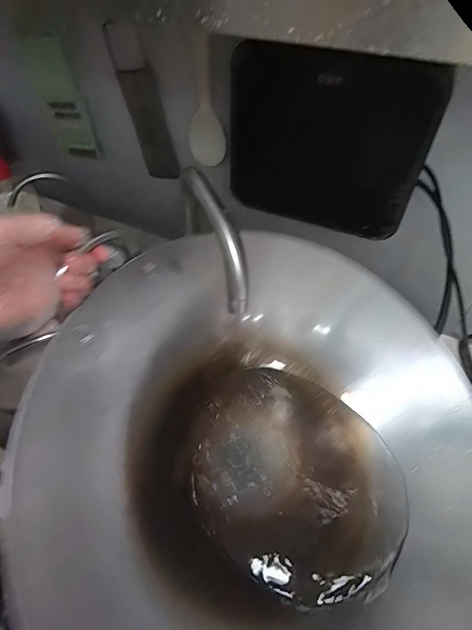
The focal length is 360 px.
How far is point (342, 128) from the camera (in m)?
0.472
